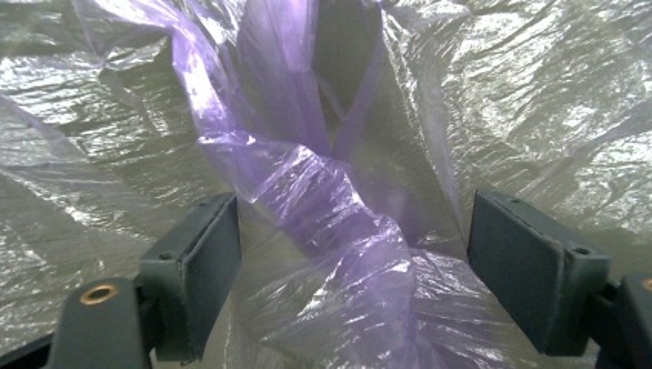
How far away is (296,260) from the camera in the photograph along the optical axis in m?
0.14

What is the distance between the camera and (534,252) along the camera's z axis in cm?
7.3

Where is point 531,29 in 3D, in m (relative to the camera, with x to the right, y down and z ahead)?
(0.088, -0.066, 0.142)

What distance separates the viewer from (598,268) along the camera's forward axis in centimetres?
6.2

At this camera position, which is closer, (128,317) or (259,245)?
(128,317)

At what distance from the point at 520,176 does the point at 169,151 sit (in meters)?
0.14

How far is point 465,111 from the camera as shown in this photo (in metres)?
0.14

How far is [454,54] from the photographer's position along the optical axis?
13.6 centimetres

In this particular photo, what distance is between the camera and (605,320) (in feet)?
0.20

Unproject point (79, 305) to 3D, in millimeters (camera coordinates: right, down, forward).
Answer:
(-42, 20, 56)

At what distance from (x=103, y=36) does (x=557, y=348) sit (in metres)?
0.18

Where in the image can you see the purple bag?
(323, 208)

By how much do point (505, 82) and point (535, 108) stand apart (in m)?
0.02

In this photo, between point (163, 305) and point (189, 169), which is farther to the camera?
point (189, 169)

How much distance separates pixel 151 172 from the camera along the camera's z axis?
137mm

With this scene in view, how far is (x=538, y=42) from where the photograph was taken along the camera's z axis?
0.14 meters
